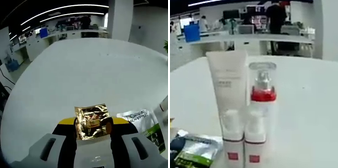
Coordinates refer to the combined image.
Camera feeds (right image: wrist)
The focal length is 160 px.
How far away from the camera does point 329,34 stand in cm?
236.5

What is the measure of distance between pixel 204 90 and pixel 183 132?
252 mm

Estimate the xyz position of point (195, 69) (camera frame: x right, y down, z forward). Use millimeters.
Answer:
(-322, -89, 873)

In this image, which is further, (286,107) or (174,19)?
(174,19)

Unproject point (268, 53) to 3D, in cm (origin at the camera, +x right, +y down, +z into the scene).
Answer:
(29.7, -60.1, 312.0)

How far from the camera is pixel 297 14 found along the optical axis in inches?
213.30

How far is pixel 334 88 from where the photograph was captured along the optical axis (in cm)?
58.8

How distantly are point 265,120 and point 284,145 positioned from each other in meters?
0.110

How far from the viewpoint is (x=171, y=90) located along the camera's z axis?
22.94 inches

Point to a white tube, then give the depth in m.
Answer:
(227, 84), 0.228 m

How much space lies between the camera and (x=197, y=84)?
0.629 m

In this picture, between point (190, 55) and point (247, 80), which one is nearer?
point (247, 80)

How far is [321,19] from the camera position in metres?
2.371

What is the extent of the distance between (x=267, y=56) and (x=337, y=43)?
190.3 cm

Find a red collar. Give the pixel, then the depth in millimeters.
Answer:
(262,100), 226 millimeters

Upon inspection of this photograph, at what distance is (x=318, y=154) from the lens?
276 millimetres

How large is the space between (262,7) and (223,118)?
492.4 centimetres

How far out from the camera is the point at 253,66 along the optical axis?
0.748ft

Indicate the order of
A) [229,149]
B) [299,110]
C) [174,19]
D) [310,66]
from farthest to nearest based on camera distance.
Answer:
[174,19] → [310,66] → [299,110] → [229,149]
